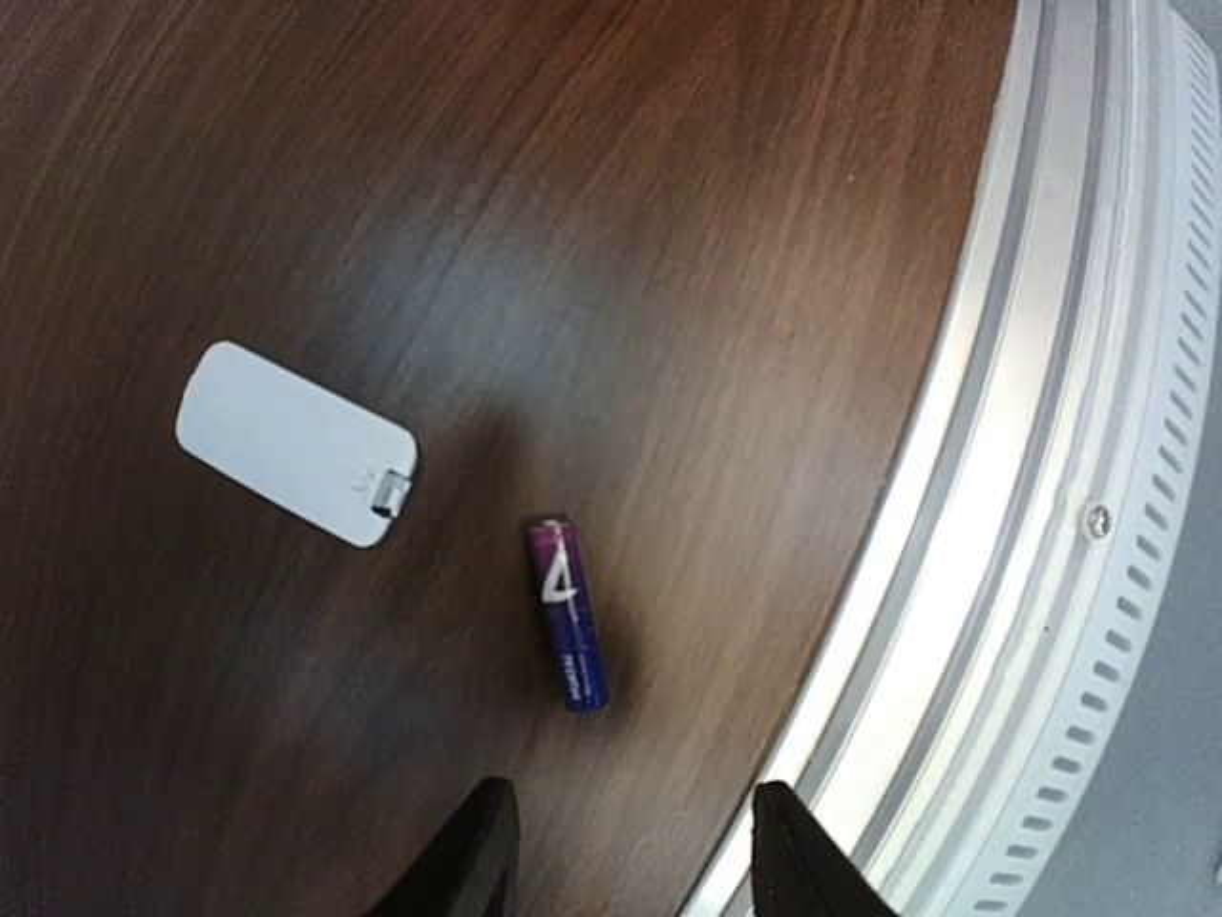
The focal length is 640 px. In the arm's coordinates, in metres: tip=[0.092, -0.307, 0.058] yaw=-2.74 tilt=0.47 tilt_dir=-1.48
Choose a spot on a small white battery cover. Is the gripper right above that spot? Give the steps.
Small white battery cover: pixel (333, 463)
Where the gripper would land: (599, 708)
Error right in the image ≈ -0.059 m
Error up in the image ≈ 0.056 m
Image right, in the arm's axes = (cos(yaw), sin(yaw)) = (cos(-2.74), sin(-2.74)) = (-0.920, -0.391)
Image up, in the arm's axes = (-sin(yaw), cos(yaw)) = (0.391, -0.920)
Move = error right × image right + error up × image up = -0.059 × (-0.920, -0.391) + 0.056 × (0.391, -0.920) = (0.076, -0.028) m
New position = tip + move = (0.092, -0.307) + (0.076, -0.028) = (0.168, -0.335) m
Distance to move = √(0.076² + (-0.028)²) = 0.081 m
Lined up (within 0.02 m)? 0.081 ≥ 0.02, so no
